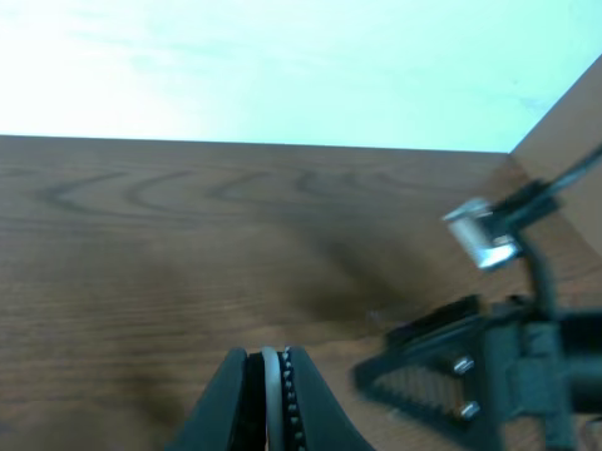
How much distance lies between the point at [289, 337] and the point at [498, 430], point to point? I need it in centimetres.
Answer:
about 27.9 cm
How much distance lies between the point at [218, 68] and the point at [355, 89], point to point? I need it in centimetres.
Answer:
about 21.6 cm
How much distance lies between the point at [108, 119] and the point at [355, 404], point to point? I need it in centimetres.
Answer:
about 45.1 cm
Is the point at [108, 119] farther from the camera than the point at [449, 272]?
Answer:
no
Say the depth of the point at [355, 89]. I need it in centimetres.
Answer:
about 62.1 cm
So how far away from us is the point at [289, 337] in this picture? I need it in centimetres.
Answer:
about 44.5 cm
